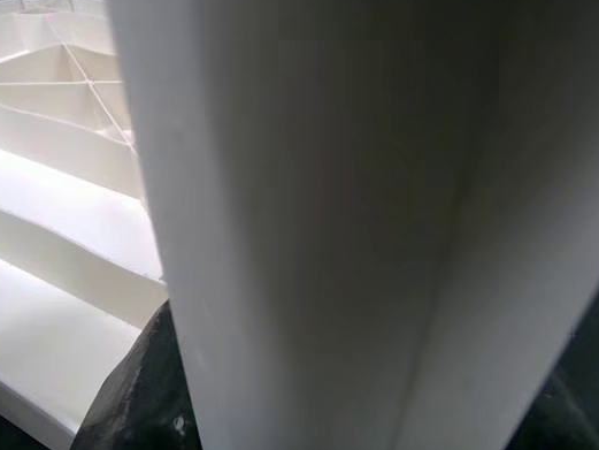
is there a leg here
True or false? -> true
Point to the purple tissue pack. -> I don't see any purple tissue pack in this image.
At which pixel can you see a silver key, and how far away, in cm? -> I don't see any silver key in this image.
